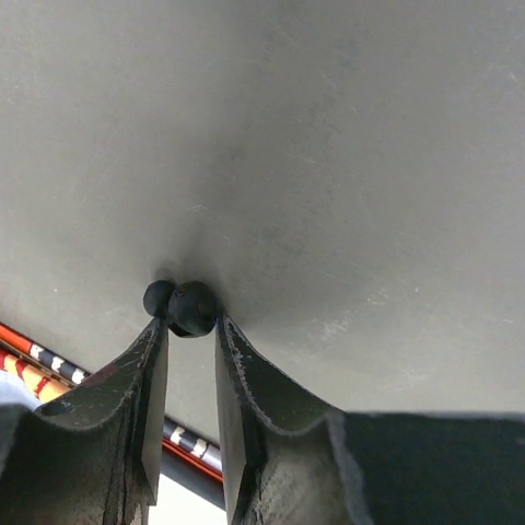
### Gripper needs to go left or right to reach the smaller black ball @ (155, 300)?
Left

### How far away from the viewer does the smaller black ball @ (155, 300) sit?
About 15.0 cm

